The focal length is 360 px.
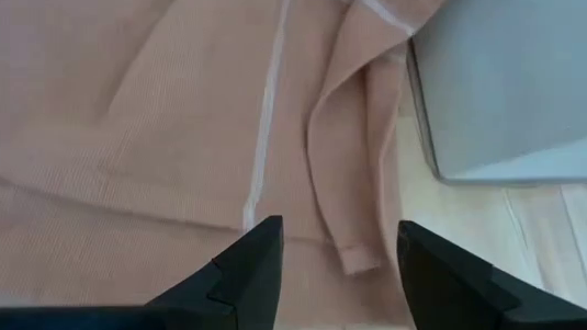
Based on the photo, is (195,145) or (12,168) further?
(195,145)

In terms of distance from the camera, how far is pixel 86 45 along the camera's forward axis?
6.94 inches

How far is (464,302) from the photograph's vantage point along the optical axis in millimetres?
67

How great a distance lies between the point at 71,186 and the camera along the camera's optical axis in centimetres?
15.8

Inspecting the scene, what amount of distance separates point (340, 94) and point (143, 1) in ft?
0.42

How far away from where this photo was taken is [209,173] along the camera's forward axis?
0.19 meters

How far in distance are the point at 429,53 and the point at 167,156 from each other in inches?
8.12

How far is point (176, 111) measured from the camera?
0.616 ft

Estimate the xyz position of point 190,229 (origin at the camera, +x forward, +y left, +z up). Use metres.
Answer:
(0.176, 0.051, -0.032)

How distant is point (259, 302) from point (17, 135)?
5.62 inches

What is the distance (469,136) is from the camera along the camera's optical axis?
239mm

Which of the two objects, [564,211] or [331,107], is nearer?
[331,107]

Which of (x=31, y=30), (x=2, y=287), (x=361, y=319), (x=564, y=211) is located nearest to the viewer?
(x=2, y=287)

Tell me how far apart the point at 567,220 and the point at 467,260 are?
1.155ft

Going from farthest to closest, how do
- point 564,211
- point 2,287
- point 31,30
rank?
point 564,211, point 31,30, point 2,287

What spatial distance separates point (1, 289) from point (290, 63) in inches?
7.15

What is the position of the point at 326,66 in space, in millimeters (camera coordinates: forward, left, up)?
(242, -23, 67)

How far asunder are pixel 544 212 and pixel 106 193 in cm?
36.0

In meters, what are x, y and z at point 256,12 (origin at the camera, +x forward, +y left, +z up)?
(0.226, 0.023, 0.096)

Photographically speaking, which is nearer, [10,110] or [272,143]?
[10,110]

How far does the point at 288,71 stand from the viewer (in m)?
0.23

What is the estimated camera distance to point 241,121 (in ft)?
0.67

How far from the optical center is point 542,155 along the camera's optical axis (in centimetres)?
20.6
